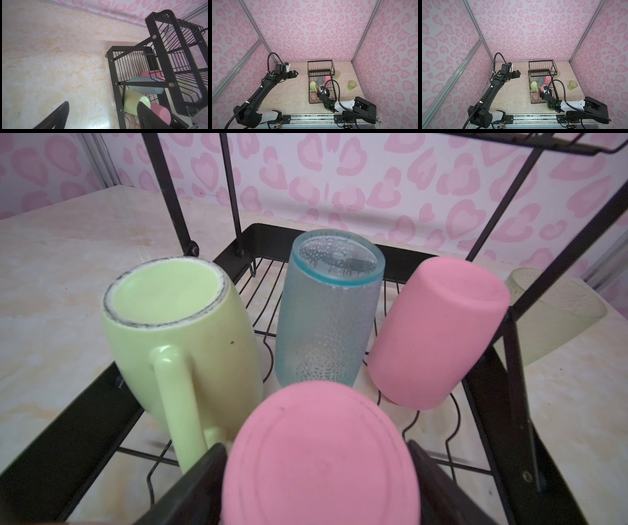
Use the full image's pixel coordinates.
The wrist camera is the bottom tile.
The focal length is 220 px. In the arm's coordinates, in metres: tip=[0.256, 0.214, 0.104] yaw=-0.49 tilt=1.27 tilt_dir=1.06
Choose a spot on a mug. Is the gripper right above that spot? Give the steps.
Mug: at (176, 322)
Where the gripper would land: (309, 455)
Offset right in the picture ≈ -0.061 m
Offset up in the picture ≈ 0.041 m
Picture right, in the arm's axes = (cos(yaw), sin(yaw)) = (cos(-0.49), sin(-0.49)) = (0.882, -0.471)
Picture up, in the arm's axes = (-sin(yaw), cos(yaw)) = (0.471, 0.882)
Move = offset right · picture right + offset up · picture up = -0.061 · (0.882, -0.471) + 0.041 · (0.471, 0.882) = (-0.034, 0.065) m
Target = tip + move = (0.256, 0.214) + (-0.034, 0.065) = (0.222, 0.279) m
Length of the move = √((-0.034)² + 0.065²) = 0.073 m
Lined up (within 0.02 m)? 0.073 ≥ 0.02, so no
